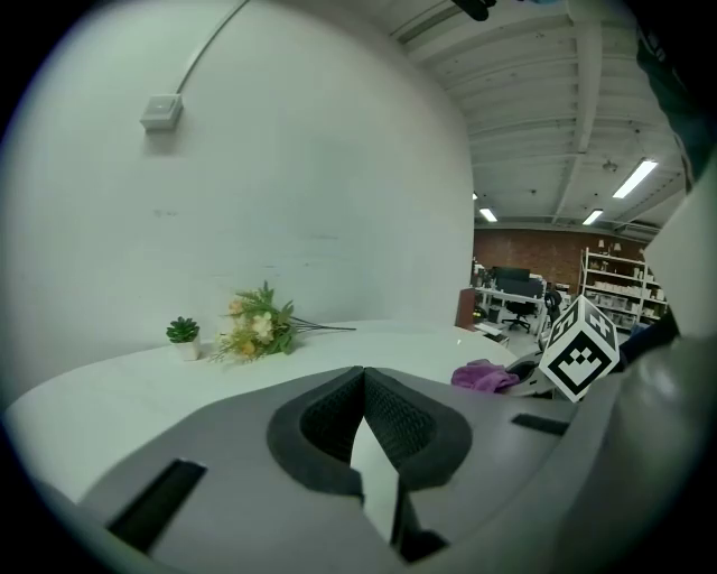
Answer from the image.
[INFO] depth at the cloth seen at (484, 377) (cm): 20.4
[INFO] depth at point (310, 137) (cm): 41.2
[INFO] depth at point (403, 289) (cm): 78.7
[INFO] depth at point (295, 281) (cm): 46.9
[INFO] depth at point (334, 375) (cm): 9.1
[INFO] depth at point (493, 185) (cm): 256.1
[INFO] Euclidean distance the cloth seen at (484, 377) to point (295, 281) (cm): 48.4
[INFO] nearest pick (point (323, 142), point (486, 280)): point (323, 142)
